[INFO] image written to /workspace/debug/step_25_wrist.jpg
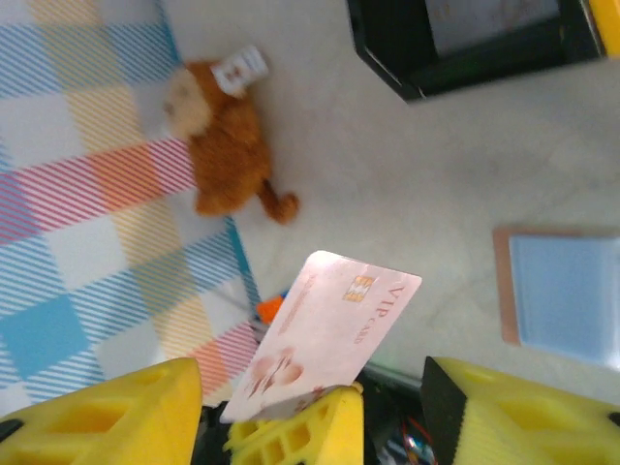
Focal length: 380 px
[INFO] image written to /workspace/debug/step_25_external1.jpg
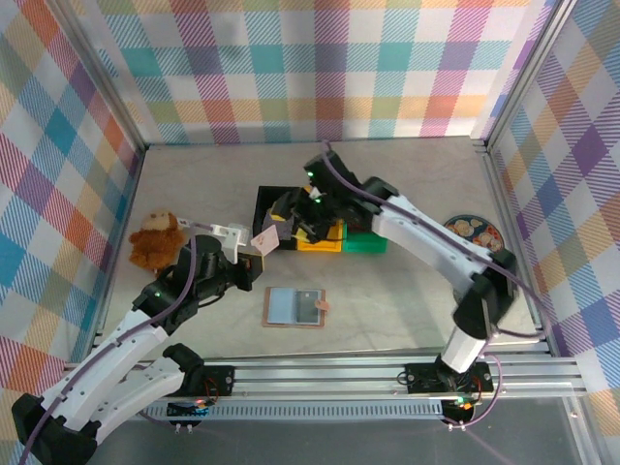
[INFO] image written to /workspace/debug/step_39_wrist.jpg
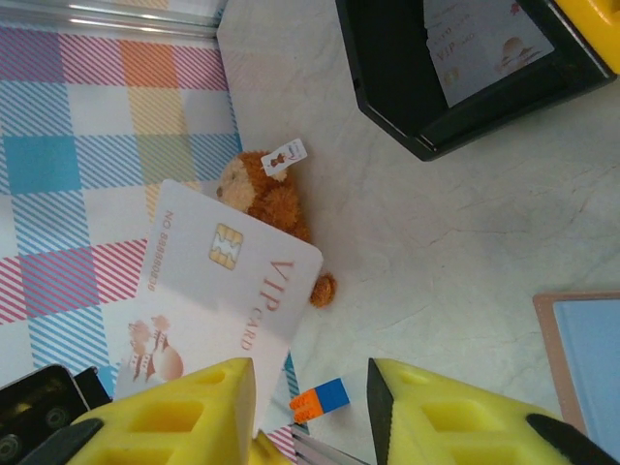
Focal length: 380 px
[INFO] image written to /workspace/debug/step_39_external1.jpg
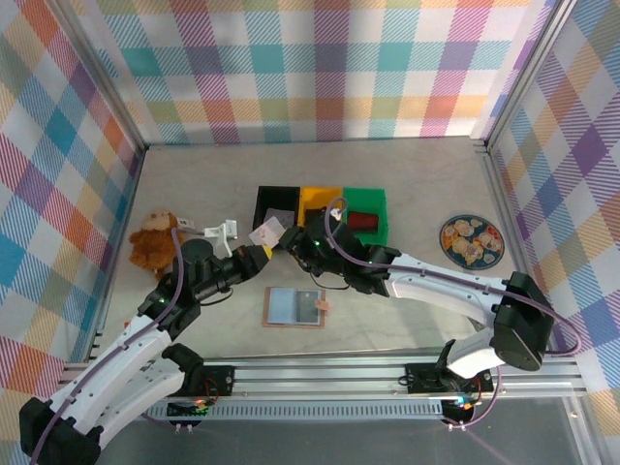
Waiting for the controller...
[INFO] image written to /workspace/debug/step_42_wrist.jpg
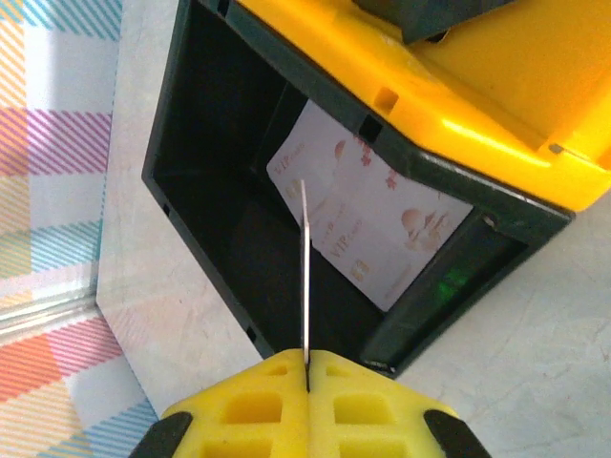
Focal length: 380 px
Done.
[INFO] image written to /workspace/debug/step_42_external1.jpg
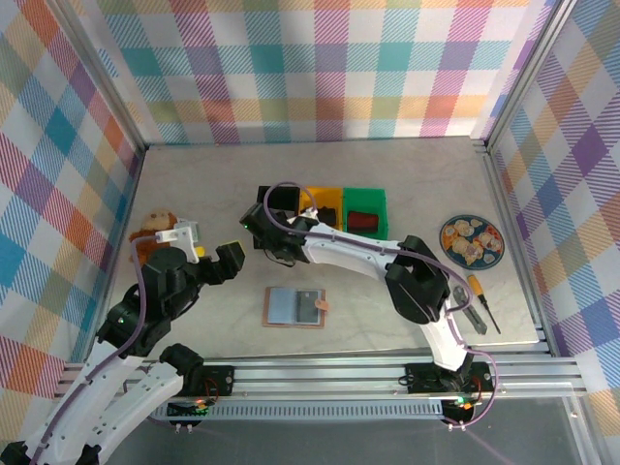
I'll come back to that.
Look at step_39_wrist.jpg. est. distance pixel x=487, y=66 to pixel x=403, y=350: 25.5 centimetres
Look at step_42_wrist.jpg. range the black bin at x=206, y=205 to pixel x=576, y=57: 18.4 centimetres
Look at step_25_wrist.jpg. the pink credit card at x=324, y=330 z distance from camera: 14.4 centimetres
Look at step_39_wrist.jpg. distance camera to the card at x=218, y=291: 10.7 centimetres
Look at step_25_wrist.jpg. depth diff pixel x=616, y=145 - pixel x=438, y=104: -7.3 centimetres
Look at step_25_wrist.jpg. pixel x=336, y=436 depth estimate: 16.1 centimetres
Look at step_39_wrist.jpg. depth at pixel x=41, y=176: 54.6 centimetres
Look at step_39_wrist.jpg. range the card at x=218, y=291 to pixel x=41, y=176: 57.6 centimetres
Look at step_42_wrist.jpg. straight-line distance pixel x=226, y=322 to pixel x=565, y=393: 25.6 centimetres
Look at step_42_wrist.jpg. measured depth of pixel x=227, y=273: 19.2 centimetres
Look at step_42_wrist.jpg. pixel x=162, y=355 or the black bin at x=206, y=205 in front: the black bin at x=206, y=205
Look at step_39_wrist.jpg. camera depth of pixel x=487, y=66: 24.9 centimetres
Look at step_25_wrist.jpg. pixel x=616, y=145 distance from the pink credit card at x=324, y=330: 21.6 centimetres
